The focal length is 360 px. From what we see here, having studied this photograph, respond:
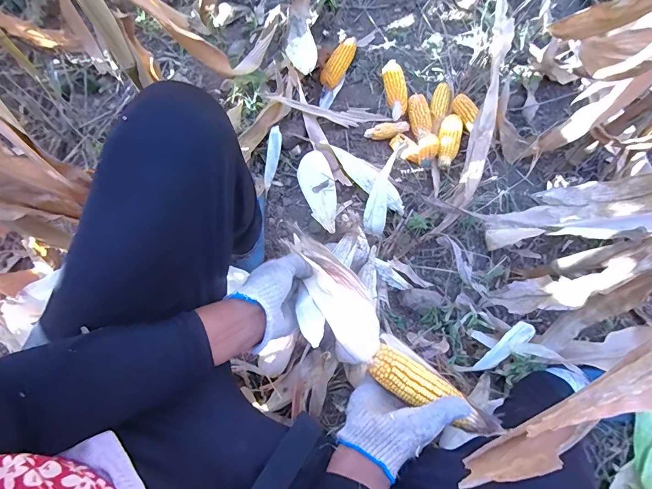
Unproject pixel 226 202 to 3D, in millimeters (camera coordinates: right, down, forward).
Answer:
(-106, -45, 387)

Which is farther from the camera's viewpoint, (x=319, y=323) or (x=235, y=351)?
(x=319, y=323)

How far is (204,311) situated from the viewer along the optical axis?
15.12 inches

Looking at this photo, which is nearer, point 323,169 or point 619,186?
point 619,186

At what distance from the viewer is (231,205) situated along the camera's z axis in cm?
39.7

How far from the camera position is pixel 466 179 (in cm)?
75.0

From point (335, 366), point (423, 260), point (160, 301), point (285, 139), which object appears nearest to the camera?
point (160, 301)

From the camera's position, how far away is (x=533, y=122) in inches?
35.20

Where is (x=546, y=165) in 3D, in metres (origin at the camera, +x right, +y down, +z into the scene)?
(0.556, -0.201, 0.919)

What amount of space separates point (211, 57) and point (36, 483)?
620mm

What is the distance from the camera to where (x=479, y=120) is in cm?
76.3

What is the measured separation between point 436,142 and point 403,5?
21.16 inches

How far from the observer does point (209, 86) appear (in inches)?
36.28

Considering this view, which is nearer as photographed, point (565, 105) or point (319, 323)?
point (319, 323)

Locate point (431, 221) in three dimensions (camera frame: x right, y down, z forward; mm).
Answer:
(229, -49, 790)

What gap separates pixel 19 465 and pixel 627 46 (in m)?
0.681

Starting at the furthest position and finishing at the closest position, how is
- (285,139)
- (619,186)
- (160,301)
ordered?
(285,139) > (619,186) > (160,301)

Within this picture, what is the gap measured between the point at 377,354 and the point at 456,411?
4.25 inches

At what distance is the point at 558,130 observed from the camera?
76.1 cm

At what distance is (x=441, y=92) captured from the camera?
0.898 meters

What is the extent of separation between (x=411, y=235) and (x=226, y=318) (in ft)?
1.629

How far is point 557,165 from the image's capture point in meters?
0.897

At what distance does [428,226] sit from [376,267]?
17.2cm
